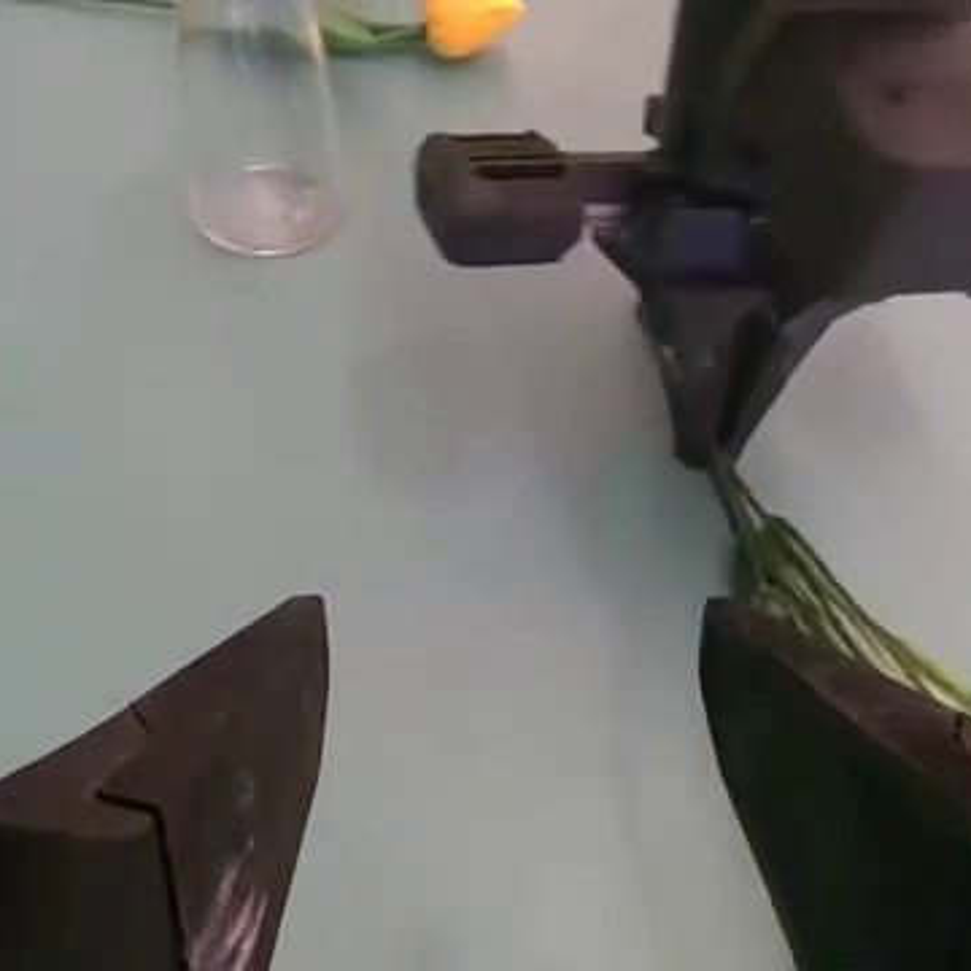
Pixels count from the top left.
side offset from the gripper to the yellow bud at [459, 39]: Left by 0.3 centimetres.
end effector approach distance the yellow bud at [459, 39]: 34.1 centimetres.
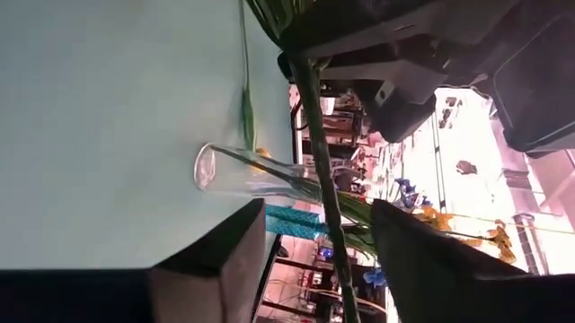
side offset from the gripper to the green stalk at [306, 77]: Left by 0.5 centimetres.
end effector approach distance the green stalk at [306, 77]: 2.6 centimetres.
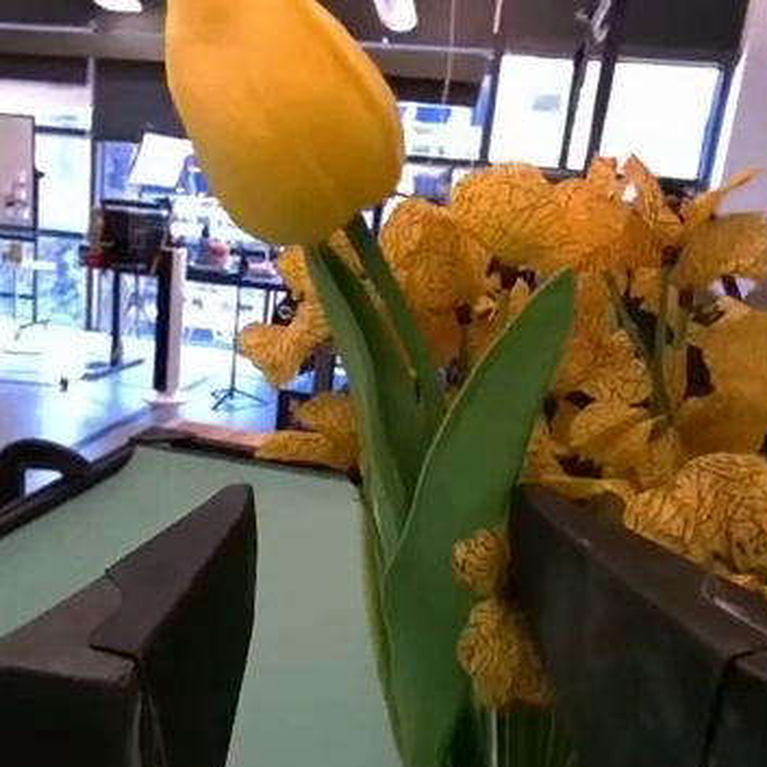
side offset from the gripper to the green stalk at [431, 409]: Right by 0.8 centimetres.
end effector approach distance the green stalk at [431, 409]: 1.0 centimetres.
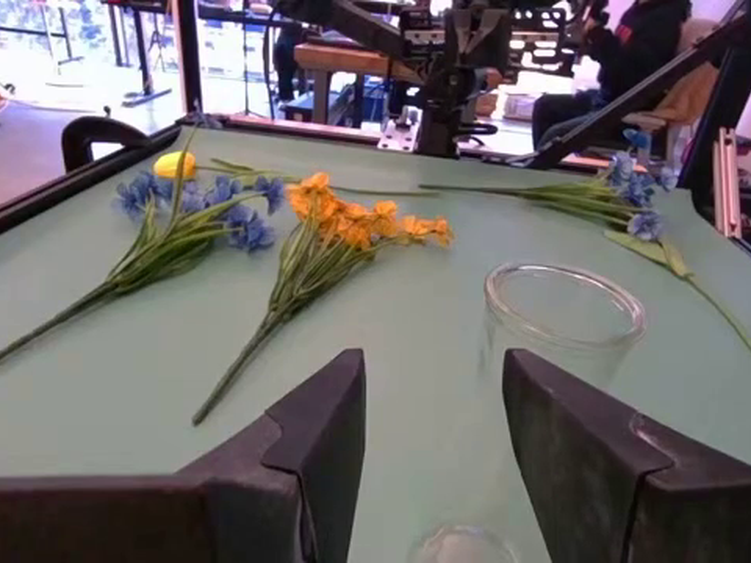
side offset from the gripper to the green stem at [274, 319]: Left by 9.1 centimetres.
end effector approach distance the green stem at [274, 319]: 22.9 centimetres.
